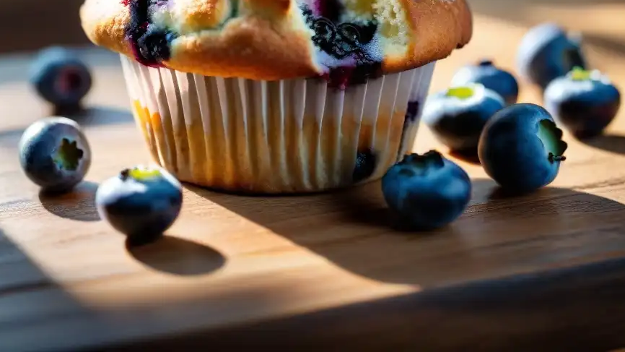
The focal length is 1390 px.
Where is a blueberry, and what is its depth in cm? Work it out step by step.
Pixel: (522, 147)
Opposite edges: (522, 103), (522, 192)
Span in pixels = 192 - 103 = 89 px
Physical span: about 1.7 cm
Depth = focal length * physical span / span in pixels = 1390 * 1.7 / 89 = 26.6 cm
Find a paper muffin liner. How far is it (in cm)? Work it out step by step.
Pixel: (275, 127)
Opposite edges: (137, 123), (416, 129)
Span in pixels = sqrt((416 - 137)^2 + (129 - 123)^2) = 279 px
Physical span: about 5.5 cm
Depth = focal length * physical span / span in pixels = 1390 * 5.5 / 279 = 27.4 cm
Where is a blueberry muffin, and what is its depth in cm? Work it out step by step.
Pixel: (279, 45)
Opposite edges: (96, 43), (468, 40)
Span in pixels = sqrt((468 - 96)^2 + (43 - 40)^2) = 372 px
Physical span: about 7.3 cm
Depth = focal length * physical span / span in pixels = 1390 * 7.3 / 372 = 27.3 cm
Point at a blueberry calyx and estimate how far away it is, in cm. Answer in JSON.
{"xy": [552, 140], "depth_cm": 27.2}
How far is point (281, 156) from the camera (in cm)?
27.4
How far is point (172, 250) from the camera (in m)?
0.250
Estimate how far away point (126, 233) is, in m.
0.251
